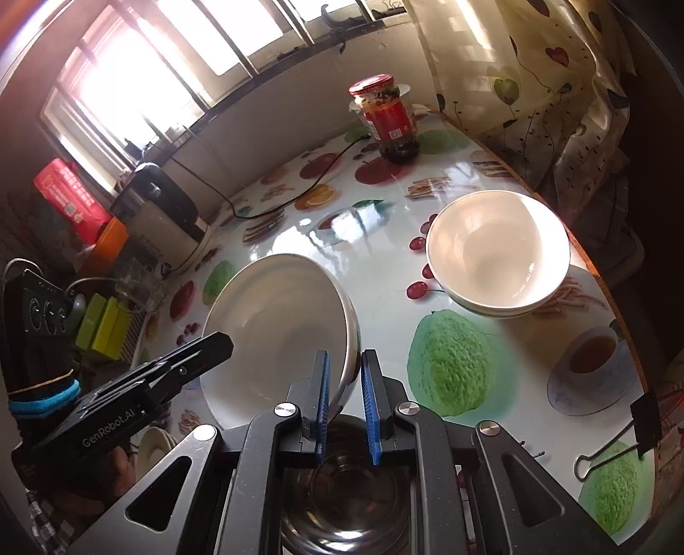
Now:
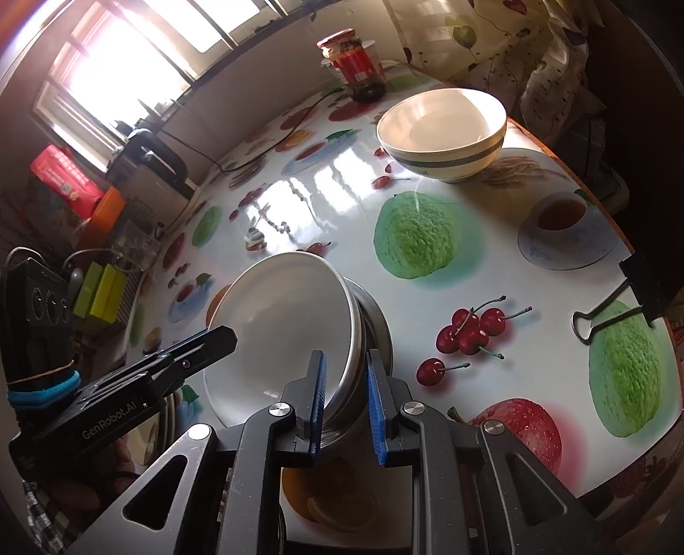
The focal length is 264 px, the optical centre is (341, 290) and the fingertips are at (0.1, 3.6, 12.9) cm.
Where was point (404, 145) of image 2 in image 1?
[454, 270]
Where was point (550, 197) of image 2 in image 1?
[586, 334]
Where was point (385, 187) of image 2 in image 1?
[422, 298]
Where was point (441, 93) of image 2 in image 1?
[498, 196]
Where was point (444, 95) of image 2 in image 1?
[501, 199]
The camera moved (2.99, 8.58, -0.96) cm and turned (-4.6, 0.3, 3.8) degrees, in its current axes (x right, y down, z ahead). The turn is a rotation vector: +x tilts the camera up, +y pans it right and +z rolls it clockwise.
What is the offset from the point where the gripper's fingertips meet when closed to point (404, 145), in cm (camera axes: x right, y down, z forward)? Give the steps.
Same point in image 1: (454, 270)
Lens distortion: too large to triangulate
Estimated depth ≈ 19.8 cm
Right of the camera ≈ 5.4 cm
Down from the camera ≈ -12.5 cm
From the fingertips = (right, down, depth) - fingertips = (5.4, -12.5, 19.8) - (0.1, 3.6, 12.9) = (5.3, -16.1, 6.9) cm
Between the fingers? no
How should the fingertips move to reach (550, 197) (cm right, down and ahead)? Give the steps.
Same point in image 1: (586, 334)
Lens distortion: too large to triangulate
Estimated depth ≈ 15.4 cm
Right of the camera ≈ 17.0 cm
Down from the camera ≈ -7.5 cm
From the fingertips = (right, down, depth) - fingertips = (17.0, -7.5, 15.4) - (0.1, 3.6, 12.9) = (16.9, -11.1, 2.5) cm
Between the fingers? no
